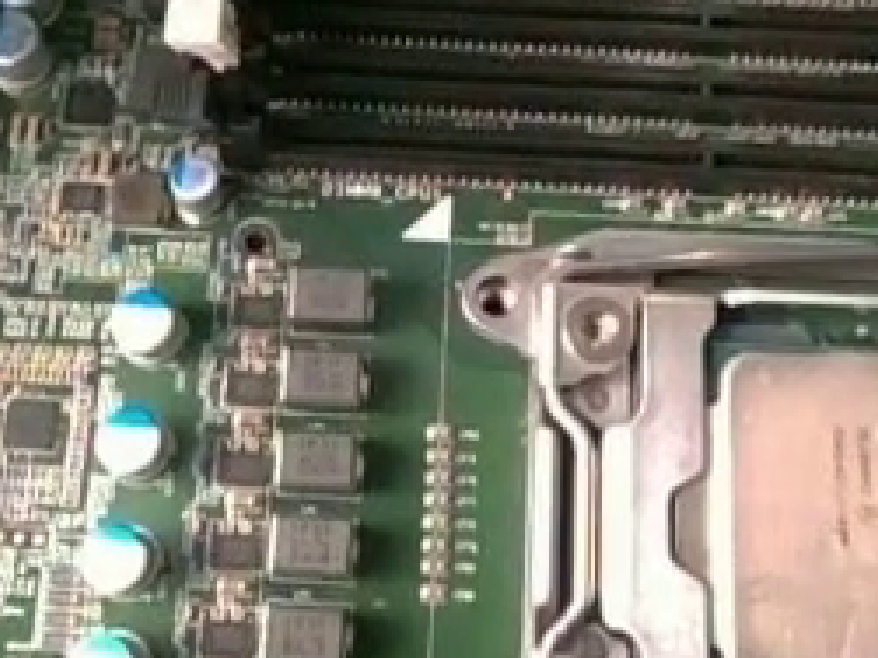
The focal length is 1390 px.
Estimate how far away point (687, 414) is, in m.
0.170
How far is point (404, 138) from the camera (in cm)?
18.8
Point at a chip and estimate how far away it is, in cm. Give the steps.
Location: (316, 456)
Endpoints: (279, 460), (363, 466)
Apparent span = √((363 - 279)² + (466 - 460)²) = 84 px
True span ≈ 1.0 cm
Distance from the camera = focal length × true span / apparent span = 1390 × 1.0 / 84 = 16.5 cm
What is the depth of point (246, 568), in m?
0.170
